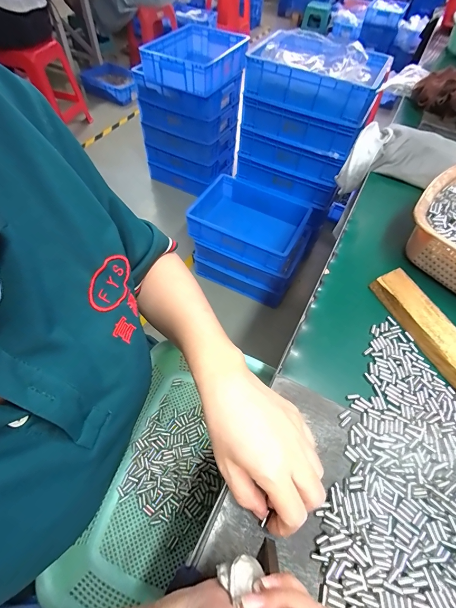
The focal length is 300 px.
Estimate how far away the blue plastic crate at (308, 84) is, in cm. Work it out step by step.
Opposite edges: (246, 53), (376, 93)
Actual size ≈ 45.1 cm
Apparent size = √((376 - 246)² + (93 - 53)²) = 136 px
Depth = focal length · actual size / apparent size = 300 · 45.1 / 136 = 99.5 cm
